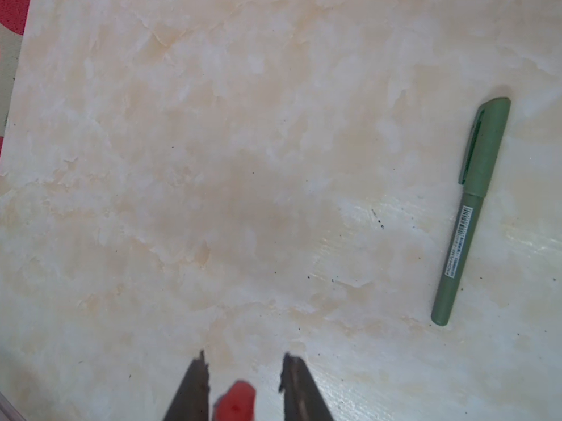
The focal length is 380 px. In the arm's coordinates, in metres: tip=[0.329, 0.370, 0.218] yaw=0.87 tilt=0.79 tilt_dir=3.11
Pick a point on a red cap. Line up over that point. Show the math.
Red cap: at (237, 403)
Going straight down, the gripper lands at: (240, 378)
Gap right in the picture ≈ 0.003 m
Gap up in the picture ≈ -0.003 m
Picture right, in the arm's axes = (cos(yaw), sin(yaw)) = (cos(0.87), sin(0.87)) = (0.645, 0.764)
Picture up, in the arm's axes = (-sin(yaw), cos(yaw)) = (-0.764, 0.645)
Move = gap right · picture right + gap up · picture up = 0.003 · (0.645, 0.764) + (-0.003) · (-0.764, 0.645) = (0.004, 0.000) m
Goal = tip + move = (0.329, 0.370) + (0.004, 0.000) = (0.333, 0.370) m
Distance to move = √(0.004² + 0.000²) = 0.004 m
Lined up to begin with (within 0.02 m)? 0.004 < 0.02, so yes
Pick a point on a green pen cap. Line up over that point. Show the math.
Green pen cap: at (479, 161)
Going straight down, the gripper lands at: (240, 378)
Gap right in the picture ≈ 0.055 m
Gap up in the picture ≈ 0.066 m
Picture right, in the arm's axes = (cos(yaw), sin(yaw)) = (cos(0.87), sin(0.87)) = (0.645, 0.764)
Picture up, in the arm's axes = (-sin(yaw), cos(yaw)) = (-0.764, 0.645)
Move = gap right · picture right + gap up · picture up = 0.055 · (0.645, 0.764) + 0.066 · (-0.764, 0.645) = (-0.015, 0.085) m
Goal = tip + move = (0.329, 0.370) + (-0.015, 0.085) = (0.314, 0.455) m
Distance to move = √((-0.015)² + 0.085²) = 0.086 m
Lined up to begin with (within 0.02 m)? 0.086 ≥ 0.02, so no
